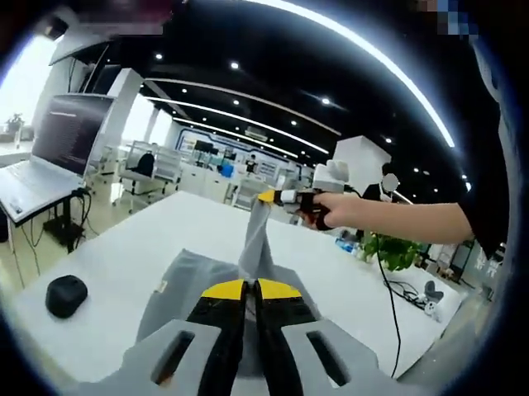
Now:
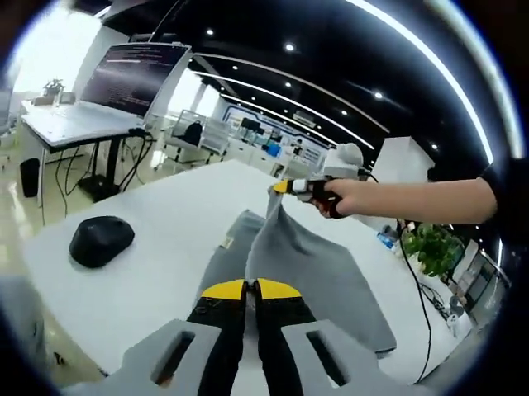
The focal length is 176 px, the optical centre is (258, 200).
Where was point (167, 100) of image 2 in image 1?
[120, 130]
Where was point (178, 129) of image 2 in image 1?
[131, 161]
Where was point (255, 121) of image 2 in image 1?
[208, 142]
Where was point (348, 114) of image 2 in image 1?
[299, 124]
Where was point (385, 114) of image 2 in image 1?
[335, 118]
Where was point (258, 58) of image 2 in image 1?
[206, 79]
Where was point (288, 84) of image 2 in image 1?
[236, 102]
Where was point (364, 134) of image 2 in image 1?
[316, 141]
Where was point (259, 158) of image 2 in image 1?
[213, 181]
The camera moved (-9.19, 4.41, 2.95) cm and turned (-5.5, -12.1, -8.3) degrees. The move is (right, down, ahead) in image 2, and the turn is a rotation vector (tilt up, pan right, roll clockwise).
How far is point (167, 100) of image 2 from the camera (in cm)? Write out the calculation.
Match in image 1: (120, 130)
Lens distortion: too large to triangulate
Depth by eye: about 332.8 cm
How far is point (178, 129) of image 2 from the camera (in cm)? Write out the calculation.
Match in image 1: (131, 161)
Lens distortion: too large to triangulate
Depth by eye: about 247.2 cm
